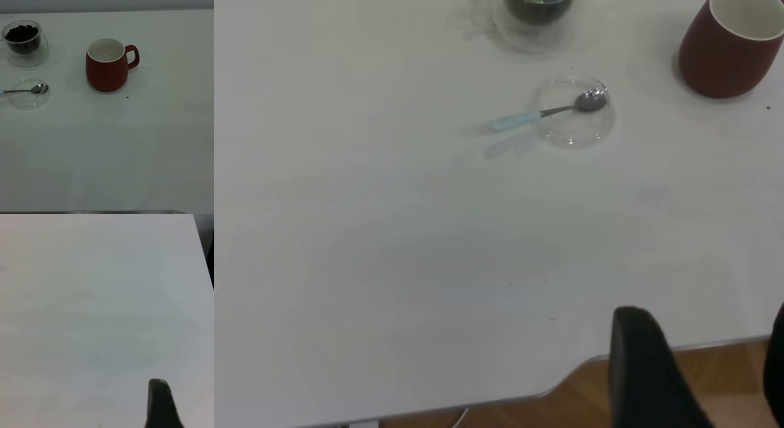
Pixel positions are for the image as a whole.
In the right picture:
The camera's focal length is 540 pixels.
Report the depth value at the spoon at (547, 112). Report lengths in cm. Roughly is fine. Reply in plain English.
Roughly 57 cm.
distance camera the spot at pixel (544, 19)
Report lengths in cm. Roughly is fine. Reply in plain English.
Roughly 56 cm.
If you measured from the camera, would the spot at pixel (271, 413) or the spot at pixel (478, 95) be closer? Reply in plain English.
Going with the spot at pixel (271, 413).
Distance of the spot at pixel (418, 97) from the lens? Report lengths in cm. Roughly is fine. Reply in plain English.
Maybe 57 cm.
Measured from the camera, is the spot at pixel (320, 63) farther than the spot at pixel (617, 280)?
Yep
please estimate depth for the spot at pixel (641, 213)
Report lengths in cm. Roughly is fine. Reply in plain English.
That's 52 cm.
